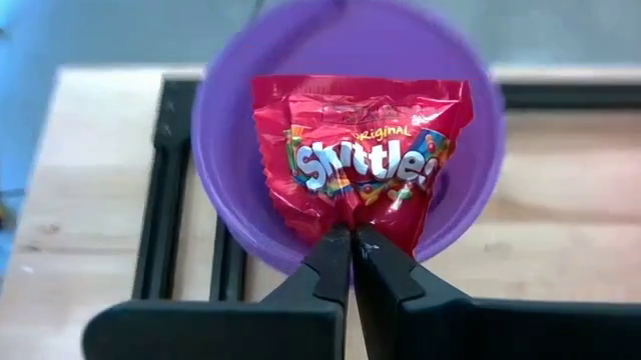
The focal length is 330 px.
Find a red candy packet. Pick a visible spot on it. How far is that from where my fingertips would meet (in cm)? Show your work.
Where the fingertips would meet: at (352, 239), depth ≈ 11.0 cm
Red candy packet: at (359, 133), depth ≈ 11.2 cm
Forward = object depth − fingertip depth = 11.2 − 11.0 = 0.2 cm
Right of the fingertips ≈ 0.3 cm
Down from the fingertips ≈ -3.6 cm
Straight-line distance = √(forward² + right² + down²) = √(0.2² + 0.3² + (-3.6)²) = 3.6 cm
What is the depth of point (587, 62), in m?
1.25
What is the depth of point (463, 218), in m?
0.14
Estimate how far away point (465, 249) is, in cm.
24.8
